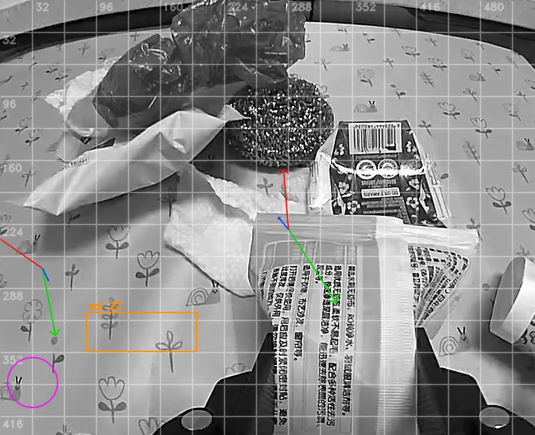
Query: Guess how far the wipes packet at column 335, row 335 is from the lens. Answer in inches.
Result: 4.2 inches
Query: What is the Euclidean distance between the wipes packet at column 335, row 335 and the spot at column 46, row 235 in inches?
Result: 8.8 inches
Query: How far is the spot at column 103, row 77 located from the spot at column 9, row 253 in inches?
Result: 5.3 inches
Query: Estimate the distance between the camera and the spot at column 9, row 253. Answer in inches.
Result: 9.6 inches
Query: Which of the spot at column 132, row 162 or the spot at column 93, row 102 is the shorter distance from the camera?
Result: The spot at column 132, row 162
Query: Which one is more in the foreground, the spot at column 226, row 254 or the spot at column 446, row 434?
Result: The spot at column 446, row 434
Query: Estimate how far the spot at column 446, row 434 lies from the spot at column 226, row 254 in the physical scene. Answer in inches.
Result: 6.8 inches
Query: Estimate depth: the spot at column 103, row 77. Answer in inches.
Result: 9.6 inches
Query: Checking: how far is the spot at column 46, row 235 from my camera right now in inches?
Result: 9.8 inches
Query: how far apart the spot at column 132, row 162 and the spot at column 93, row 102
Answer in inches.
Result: 2.8 inches
